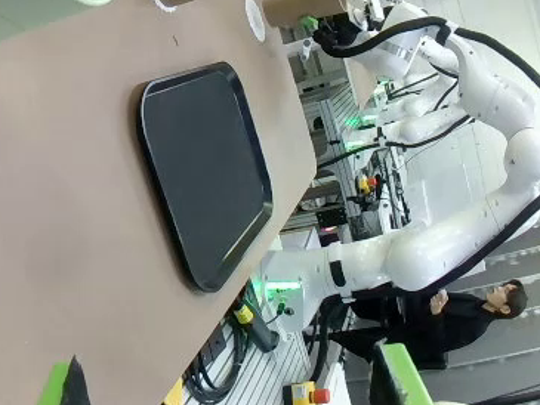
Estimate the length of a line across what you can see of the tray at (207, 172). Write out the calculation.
Physical size: about 26.4 cm
Edges: (179, 76), (237, 267)
Size in pixels = sqrt((237 - 179)^2 + (267 - 76)^2) = 200 px
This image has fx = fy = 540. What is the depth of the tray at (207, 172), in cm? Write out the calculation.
Distance from the camera = focal length * physical size / size in pixels = 540 * 26.4 / 200 = 71.3 cm
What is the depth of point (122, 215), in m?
0.521
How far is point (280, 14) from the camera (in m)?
1.105
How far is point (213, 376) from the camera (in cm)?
90.7
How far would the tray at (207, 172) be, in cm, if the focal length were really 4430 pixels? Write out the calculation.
Distance from the camera = focal length * physical size / size in pixels = 4430 * 26.4 / 200 = 584.8 cm
